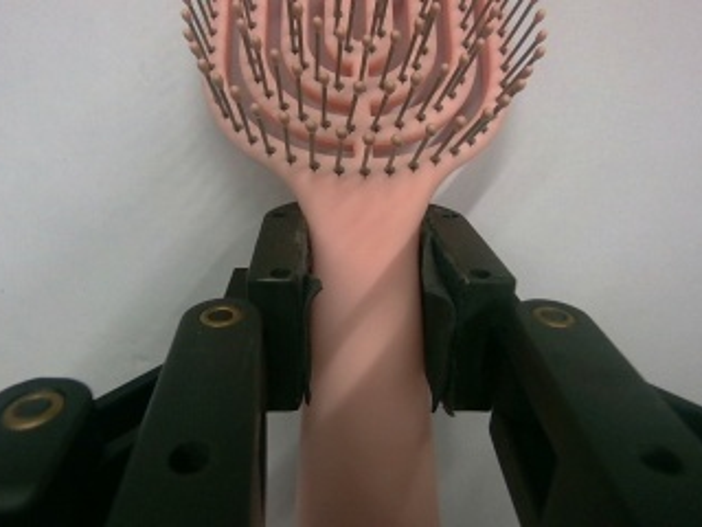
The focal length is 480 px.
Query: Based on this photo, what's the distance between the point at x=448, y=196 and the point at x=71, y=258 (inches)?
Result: around 3.5 inches
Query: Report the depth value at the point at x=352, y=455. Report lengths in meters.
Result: around 0.089 meters
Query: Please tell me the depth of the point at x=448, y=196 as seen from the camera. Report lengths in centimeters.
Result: around 11.2 centimeters
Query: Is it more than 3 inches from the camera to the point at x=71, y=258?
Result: yep
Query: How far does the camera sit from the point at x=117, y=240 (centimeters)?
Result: around 11.0 centimeters
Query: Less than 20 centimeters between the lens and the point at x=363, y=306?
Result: yep
